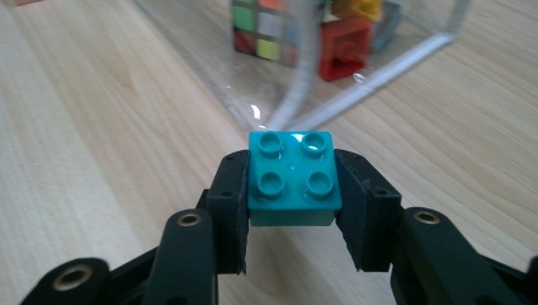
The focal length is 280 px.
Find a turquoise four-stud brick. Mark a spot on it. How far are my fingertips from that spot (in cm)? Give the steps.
Where the fingertips would meet: at (290, 168), depth ≈ 11.2 cm
Turquoise four-stud brick: at (293, 188), depth ≈ 9.1 cm
Ahead = object depth - fingertip depth = 9.1 - 11.2 = -2.1 cm
Right of the fingertips ≈ -0.1 cm
Down from the fingertips ≈ 0.5 cm
Straight-line distance = sqrt(ahead^2 + right^2 + down^2) = sqrt((-2.1)^2 + (-0.1)^2 + 0.5^2) = 2.2 cm
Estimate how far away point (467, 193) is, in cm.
15.1
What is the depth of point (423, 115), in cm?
18.2
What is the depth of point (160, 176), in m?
0.146
